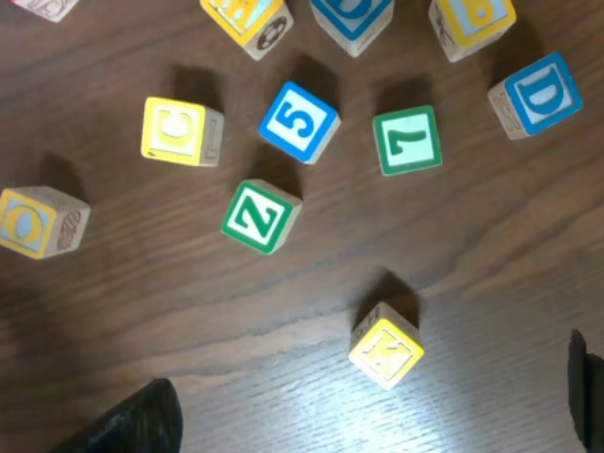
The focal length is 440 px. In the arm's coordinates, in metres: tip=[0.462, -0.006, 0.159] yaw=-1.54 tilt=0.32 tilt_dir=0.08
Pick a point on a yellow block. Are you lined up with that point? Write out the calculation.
Yellow block: pixel (173, 121)
Going straight down, the gripper lands at: (367, 272)
Error right in the picture ~ -0.098 m
Error up in the picture ~ 0.081 m
Picture right, in the arm's axes = (cos(yaw), sin(yaw)) = (cos(-1.54), sin(-1.54)) = (0.031, -1.000)
Picture up, in the arm's axes = (-sin(yaw), cos(yaw)) = (1.000, 0.031)
Move = error right * picture right + error up * picture up = -0.098 * (0.031, -1.000) + 0.081 * (1.000, 0.031) = (0.078, 0.101) m
Target = tip + move = (0.462, -0.006) + (0.078, 0.101) = (0.540, 0.095) m
Distance to move = sqrt(0.078**2 + 0.101**2) = 0.128 m
Lined up (within 0.02 m)? 0.128 >= 0.02, so no
